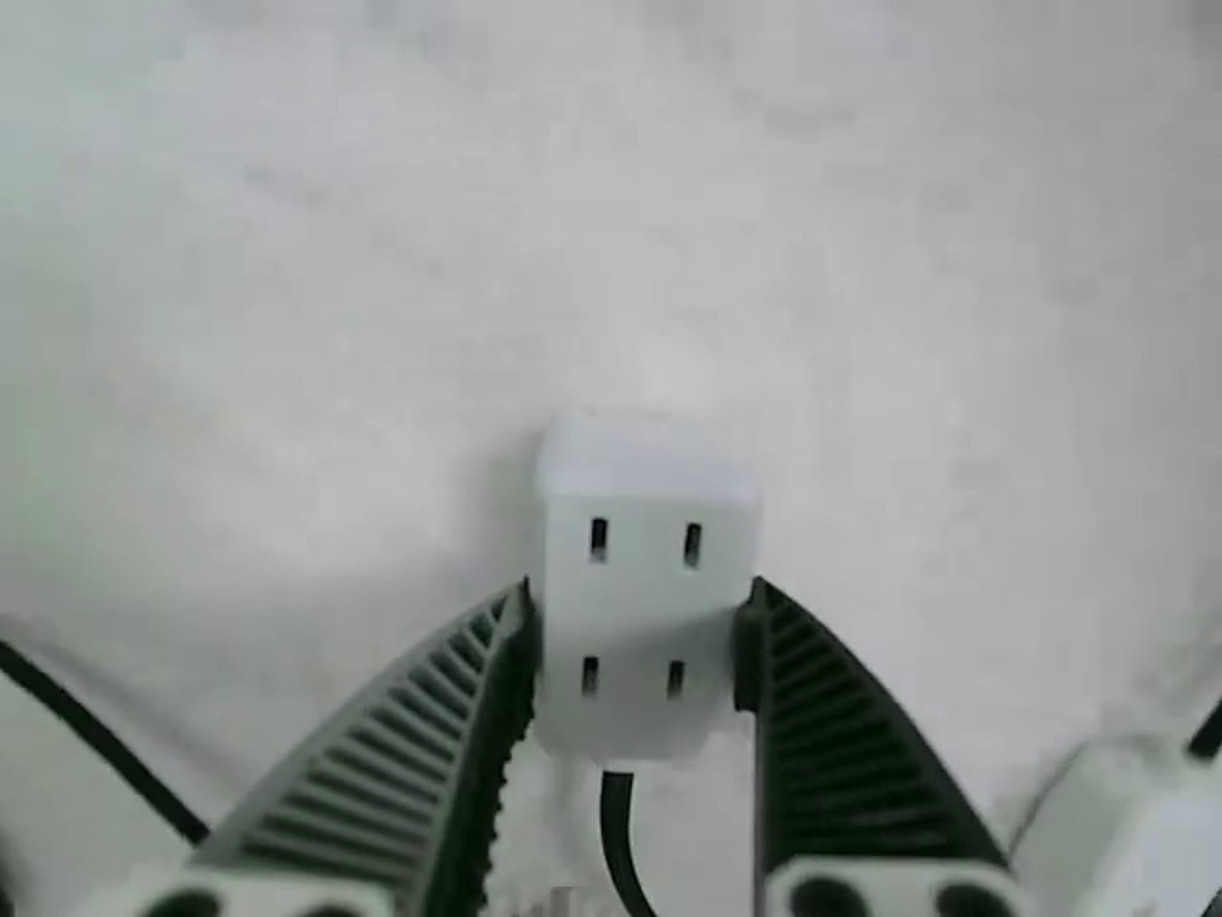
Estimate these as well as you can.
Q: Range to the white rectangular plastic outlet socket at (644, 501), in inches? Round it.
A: 4
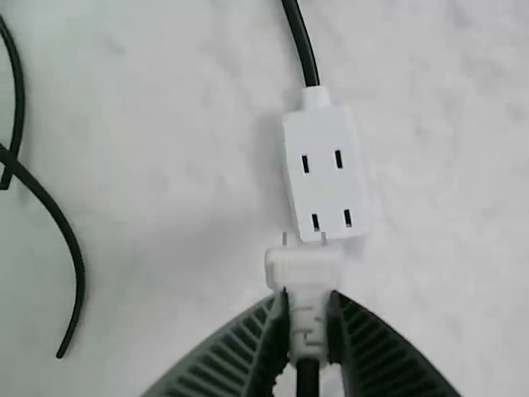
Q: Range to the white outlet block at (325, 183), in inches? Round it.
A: 7
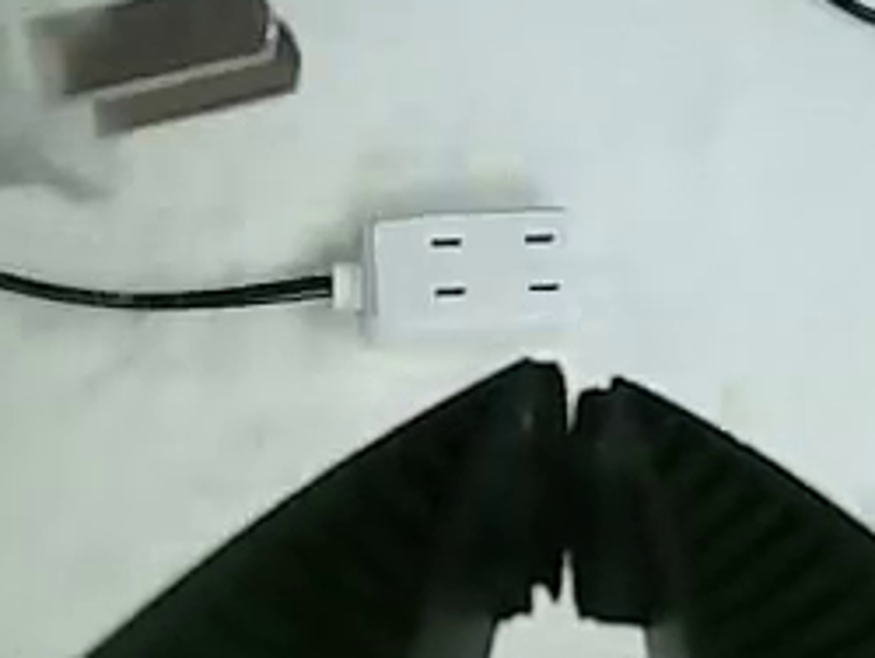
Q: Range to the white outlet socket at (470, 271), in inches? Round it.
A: 15
